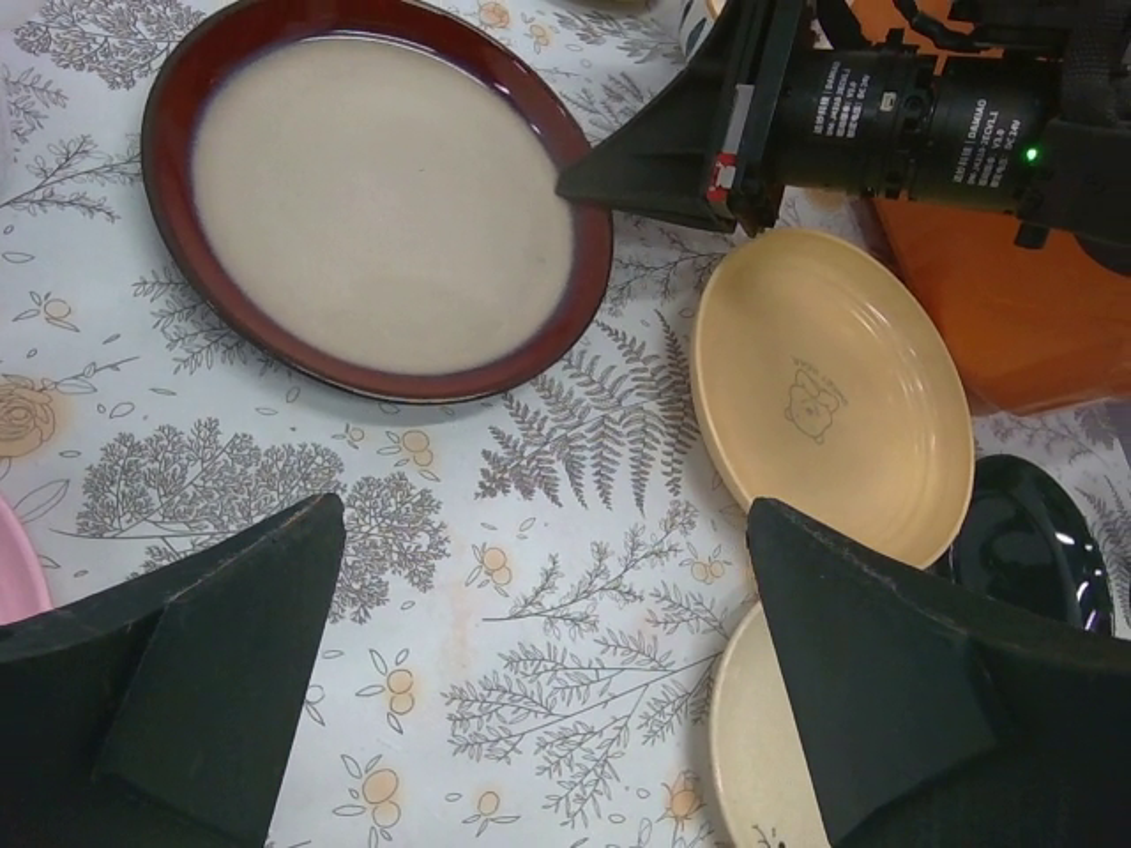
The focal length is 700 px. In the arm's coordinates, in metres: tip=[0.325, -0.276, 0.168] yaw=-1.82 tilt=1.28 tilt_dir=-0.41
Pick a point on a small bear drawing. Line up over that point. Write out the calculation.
Small bear drawing: pixel (810, 407)
Spot straight below the gripper: (383, 593)
Offset right in the image ≈ 0.227 m
Offset up in the image ≈ 0.113 m
Image right, in the arm's axes = (cos(yaw), sin(yaw)) = (cos(-1.82), sin(-1.82)) = (-0.247, -0.969)
Image up, in the arm's axes = (-sin(yaw), cos(yaw)) = (0.969, -0.247)
Move = offset right × image right + offset up × image up = 0.227 × (-0.247, -0.969) + 0.113 × (0.969, -0.247) = (0.053, -0.248) m
Goal = tip + move = (0.325, -0.276) + (0.053, -0.248) = (0.378, -0.524) m
Length of the move = √(0.053² + (-0.248)²) = 0.254 m
Lined up before the move (within 0.02 m)? 0.254 ≥ 0.02, so no
